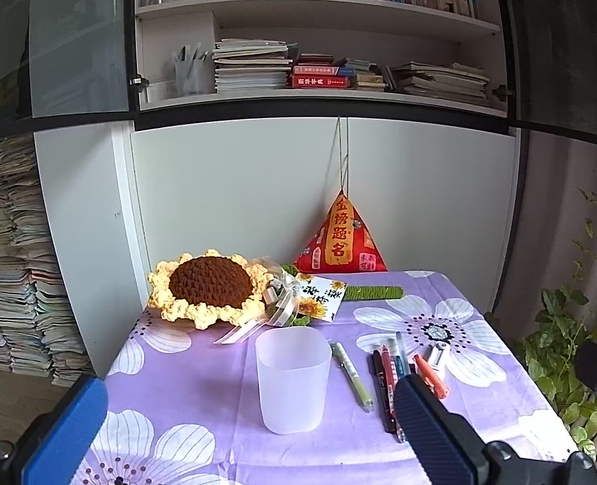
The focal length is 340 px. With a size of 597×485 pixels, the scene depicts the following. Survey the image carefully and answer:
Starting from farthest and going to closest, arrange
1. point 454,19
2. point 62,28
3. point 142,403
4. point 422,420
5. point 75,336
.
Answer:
point 75,336 → point 454,19 → point 62,28 → point 142,403 → point 422,420

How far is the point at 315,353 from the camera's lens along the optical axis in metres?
0.338

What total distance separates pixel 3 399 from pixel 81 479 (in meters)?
1.113

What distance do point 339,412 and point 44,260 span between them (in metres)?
0.972

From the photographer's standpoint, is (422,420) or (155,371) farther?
(155,371)

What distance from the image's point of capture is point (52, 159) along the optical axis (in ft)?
2.188

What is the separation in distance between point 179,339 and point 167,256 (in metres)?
0.432

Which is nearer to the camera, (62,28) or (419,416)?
(419,416)

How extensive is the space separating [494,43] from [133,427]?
1.237 metres

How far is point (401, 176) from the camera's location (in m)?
0.843

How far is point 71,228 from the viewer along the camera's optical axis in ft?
2.407

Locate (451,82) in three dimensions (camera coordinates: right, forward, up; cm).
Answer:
(47.4, 88.5, 49.2)

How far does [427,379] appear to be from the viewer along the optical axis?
37.9 cm

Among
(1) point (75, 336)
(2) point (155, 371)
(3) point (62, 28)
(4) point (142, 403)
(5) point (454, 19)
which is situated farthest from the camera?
(1) point (75, 336)

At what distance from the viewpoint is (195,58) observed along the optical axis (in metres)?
0.736

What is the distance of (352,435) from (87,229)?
763mm

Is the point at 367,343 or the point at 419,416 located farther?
the point at 367,343

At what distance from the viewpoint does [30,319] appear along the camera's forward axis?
2.952ft

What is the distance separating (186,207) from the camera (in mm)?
818

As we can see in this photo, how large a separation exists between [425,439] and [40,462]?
10.6 centimetres

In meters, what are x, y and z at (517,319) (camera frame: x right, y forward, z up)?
(0.721, 0.924, -0.222)

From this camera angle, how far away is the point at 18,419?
0.759 m

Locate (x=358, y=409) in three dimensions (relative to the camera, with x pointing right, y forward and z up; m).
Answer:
(0.073, 0.354, -0.188)
